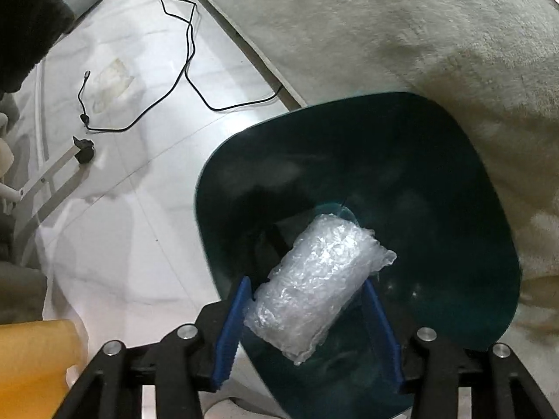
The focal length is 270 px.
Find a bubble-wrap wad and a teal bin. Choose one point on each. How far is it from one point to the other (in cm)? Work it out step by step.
Bubble-wrap wad: at (317, 286), depth ≈ 10.7 cm
Teal bin: at (439, 164), depth ≈ 22.6 cm
Gap in the image plane ≈ 14.2 cm
Depth gap = 22.6 - 10.7 = 11.9 cm
Distance = √(gap in the image plane² + depth gap²) = √(14.2² + 11.9²) = 18.5 cm
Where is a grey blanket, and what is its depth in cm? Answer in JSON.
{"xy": [395, 33], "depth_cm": 17.1}
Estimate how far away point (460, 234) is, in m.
0.240
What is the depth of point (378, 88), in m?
0.229
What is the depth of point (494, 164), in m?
0.172
